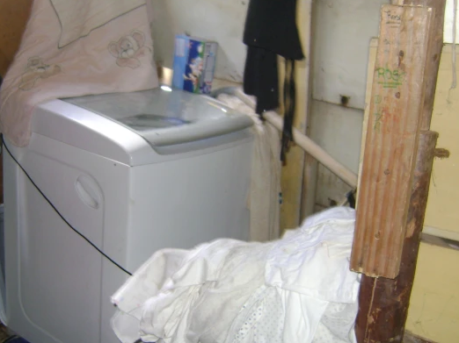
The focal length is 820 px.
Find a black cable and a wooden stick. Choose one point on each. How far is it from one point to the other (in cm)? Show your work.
Black cable: at (59, 212), depth ≈ 249.6 cm
Wooden stick: at (302, 142), depth ≈ 256.5 cm
Gap across the image ≈ 78.2 cm
Depth gap = 256.5 - 249.6 = 6.9 cm
Straight-line distance = √(gap across the image² + depth gap²) = √(78.2² + 6.9²) = 78.5 cm
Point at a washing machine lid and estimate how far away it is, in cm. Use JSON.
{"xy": [165, 114], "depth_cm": 249.6}
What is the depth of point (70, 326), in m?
2.573
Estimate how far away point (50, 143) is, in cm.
245.7
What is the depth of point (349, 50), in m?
2.489
